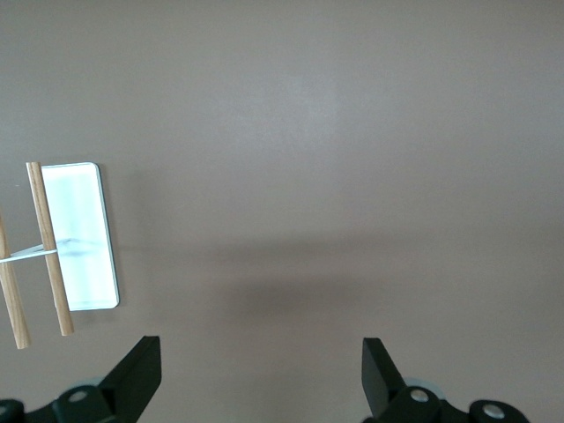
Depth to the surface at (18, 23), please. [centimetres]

51.0

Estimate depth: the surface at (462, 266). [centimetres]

54.4

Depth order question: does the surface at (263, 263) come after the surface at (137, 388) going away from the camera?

yes

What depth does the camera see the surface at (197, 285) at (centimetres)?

56.4

